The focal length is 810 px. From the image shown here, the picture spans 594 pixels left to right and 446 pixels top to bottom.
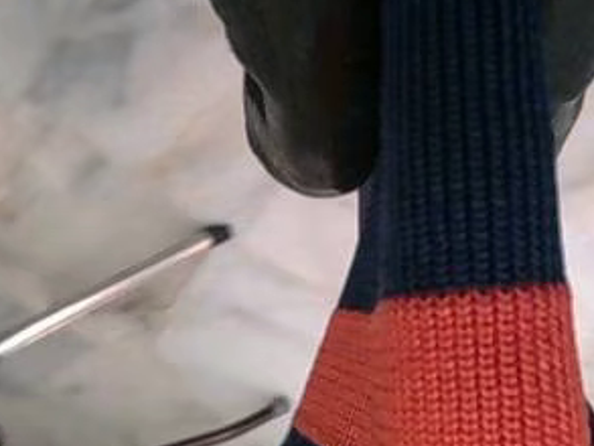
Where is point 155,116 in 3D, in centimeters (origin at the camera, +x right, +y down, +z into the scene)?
(-17.9, -13.6, 104.8)

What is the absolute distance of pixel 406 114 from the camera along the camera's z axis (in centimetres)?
5.9

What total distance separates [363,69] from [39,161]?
110.9 centimetres

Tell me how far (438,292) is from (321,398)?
31 millimetres

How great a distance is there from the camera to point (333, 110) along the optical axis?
0.236ft

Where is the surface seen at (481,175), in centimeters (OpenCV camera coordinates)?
(1.3, -0.3, 5.7)

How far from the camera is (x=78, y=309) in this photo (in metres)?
1.017

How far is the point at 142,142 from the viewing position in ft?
3.512

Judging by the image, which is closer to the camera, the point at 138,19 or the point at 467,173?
the point at 467,173

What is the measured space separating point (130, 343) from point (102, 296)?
9.35 inches

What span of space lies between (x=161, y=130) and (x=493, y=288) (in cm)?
102.4

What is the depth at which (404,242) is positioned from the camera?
0.060 meters

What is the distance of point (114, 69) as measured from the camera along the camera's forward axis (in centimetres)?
102.9

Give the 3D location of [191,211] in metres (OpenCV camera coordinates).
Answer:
(-0.140, -0.016, 1.107)

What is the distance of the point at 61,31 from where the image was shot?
3.351ft

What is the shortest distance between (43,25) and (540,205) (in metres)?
1.049

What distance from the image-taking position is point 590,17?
65 mm

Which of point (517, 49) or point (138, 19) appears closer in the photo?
point (517, 49)

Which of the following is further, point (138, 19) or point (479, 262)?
point (138, 19)

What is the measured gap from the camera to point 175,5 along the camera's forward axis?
38.40 inches
